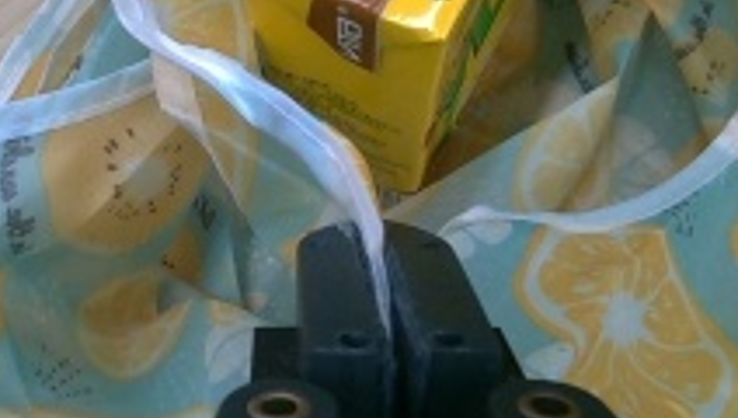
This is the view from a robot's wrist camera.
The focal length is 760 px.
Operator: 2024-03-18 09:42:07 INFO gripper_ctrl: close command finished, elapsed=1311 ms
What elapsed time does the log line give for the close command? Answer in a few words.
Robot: 1311 ms
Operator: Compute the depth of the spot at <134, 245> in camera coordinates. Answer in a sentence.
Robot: That's 6.7 inches.
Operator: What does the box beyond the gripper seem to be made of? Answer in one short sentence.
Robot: It seems to be made of thin cardboard.
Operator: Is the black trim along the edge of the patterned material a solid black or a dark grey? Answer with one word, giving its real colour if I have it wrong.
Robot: White
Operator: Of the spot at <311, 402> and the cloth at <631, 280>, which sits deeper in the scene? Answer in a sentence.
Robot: The cloth at <631, 280> lies farther out.
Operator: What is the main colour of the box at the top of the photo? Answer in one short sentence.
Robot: The box is mainly yellow.
